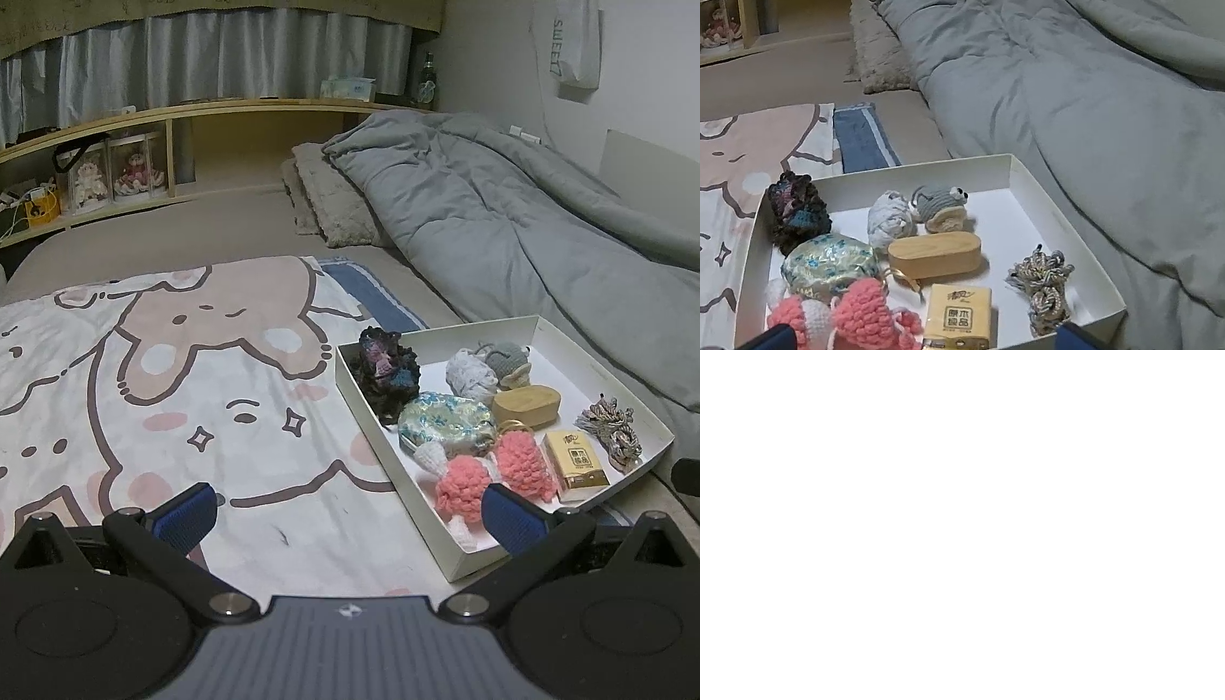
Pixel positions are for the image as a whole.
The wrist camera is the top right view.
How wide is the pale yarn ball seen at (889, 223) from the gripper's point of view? It's about 0.055 metres across.
